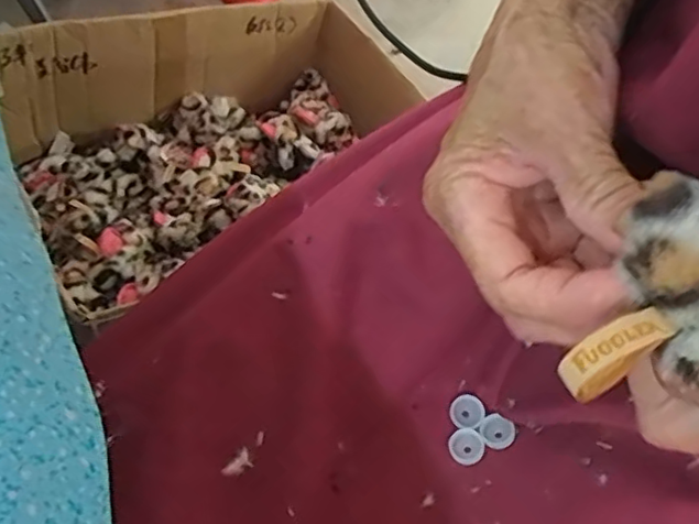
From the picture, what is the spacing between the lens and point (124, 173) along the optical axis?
88.1cm

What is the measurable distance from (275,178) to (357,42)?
9.13 inches

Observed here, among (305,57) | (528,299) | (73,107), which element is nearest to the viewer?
(528,299)

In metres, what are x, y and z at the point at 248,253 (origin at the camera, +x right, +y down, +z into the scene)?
(-0.052, -0.004, 0.342)

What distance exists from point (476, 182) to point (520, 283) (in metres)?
0.039

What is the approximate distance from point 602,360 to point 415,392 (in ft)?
0.525

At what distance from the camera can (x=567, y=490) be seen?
0.905 feet

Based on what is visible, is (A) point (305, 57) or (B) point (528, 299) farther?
(A) point (305, 57)

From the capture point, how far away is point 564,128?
0.680 ft

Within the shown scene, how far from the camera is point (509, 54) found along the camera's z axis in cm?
22.7

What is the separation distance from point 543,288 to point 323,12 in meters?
0.843

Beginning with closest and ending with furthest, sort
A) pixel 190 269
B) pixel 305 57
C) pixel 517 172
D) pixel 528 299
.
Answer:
1. pixel 528 299
2. pixel 517 172
3. pixel 190 269
4. pixel 305 57

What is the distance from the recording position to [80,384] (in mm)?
171

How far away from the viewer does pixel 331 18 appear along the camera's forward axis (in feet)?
3.130

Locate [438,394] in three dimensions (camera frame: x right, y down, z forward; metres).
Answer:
(0.044, 0.066, 0.326)

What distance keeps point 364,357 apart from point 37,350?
0.551ft

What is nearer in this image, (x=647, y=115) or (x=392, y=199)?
(x=647, y=115)

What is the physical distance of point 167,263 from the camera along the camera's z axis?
30.71 inches

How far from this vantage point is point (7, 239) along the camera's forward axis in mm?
183

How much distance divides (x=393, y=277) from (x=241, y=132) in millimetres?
676

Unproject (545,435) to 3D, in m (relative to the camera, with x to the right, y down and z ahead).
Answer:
(0.091, 0.081, 0.305)

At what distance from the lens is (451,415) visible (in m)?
0.325

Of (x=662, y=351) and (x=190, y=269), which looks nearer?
(x=662, y=351)
